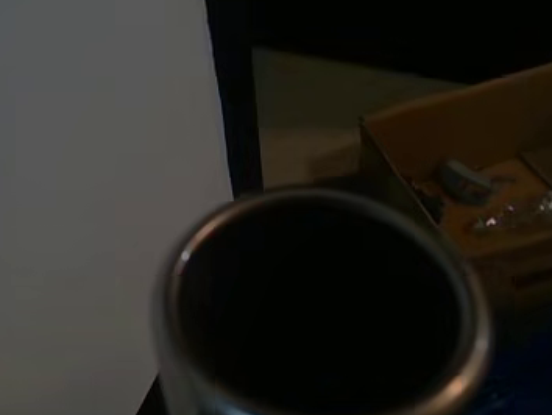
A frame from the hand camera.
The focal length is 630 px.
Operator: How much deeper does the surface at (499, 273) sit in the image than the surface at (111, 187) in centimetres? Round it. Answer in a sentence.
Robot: The surface at (499, 273) is farther from the camera than the surface at (111, 187) by 35 centimetres.
